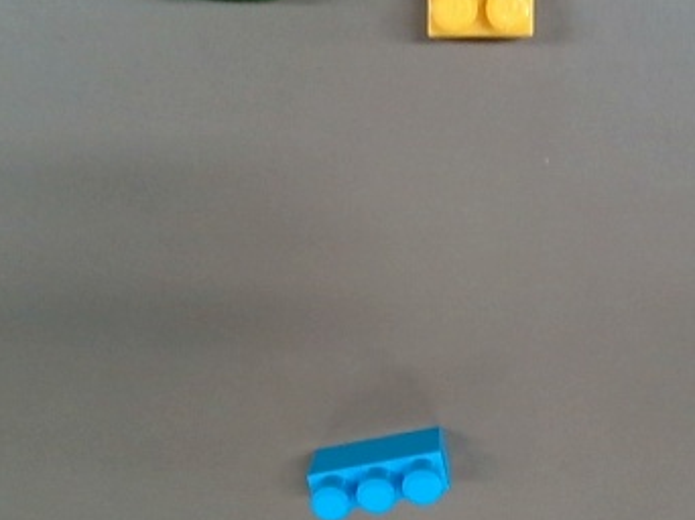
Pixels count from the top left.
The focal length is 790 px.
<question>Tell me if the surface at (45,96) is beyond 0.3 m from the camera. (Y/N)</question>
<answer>Y</answer>
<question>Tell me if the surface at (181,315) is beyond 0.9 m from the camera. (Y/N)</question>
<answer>N</answer>
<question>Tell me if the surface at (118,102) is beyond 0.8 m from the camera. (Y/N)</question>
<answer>N</answer>
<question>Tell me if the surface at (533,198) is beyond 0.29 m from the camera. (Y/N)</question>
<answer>Y</answer>
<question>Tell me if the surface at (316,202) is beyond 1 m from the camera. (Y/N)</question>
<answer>N</answer>
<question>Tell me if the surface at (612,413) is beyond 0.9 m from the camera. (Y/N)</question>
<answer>N</answer>
